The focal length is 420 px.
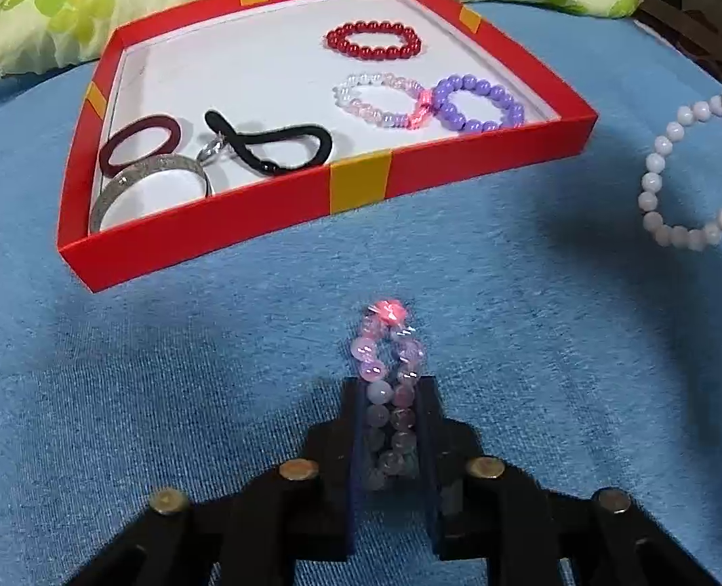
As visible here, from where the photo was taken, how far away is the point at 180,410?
0.128m

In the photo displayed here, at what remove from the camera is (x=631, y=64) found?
1.006 feet

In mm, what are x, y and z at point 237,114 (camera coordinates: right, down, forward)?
(-70, -99, 211)

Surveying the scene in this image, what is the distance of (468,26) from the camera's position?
0.254 meters

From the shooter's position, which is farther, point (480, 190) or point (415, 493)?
point (480, 190)

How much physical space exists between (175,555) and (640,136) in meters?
0.318

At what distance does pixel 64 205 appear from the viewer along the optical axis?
147mm

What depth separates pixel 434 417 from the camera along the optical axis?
0.317 feet

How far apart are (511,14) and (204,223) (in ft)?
1.277

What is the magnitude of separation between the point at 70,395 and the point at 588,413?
0.192 metres

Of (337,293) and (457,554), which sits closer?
(457,554)

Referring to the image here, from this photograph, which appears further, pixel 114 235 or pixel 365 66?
pixel 365 66

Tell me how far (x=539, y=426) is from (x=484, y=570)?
5.2 centimetres

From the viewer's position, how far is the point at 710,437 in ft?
0.391

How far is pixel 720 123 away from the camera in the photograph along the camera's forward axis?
267mm

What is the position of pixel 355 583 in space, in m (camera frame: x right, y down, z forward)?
(-0.003, 0.087, 0.103)

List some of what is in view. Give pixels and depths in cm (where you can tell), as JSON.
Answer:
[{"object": "white bead bracelet", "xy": [699, 171]}, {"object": "blue cloth", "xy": [45, 393], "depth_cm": 12.6}, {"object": "pink bead bracelet", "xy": [387, 381]}, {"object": "red tray", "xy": [357, 186], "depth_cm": 16.5}]

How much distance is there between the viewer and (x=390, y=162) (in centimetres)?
15.9
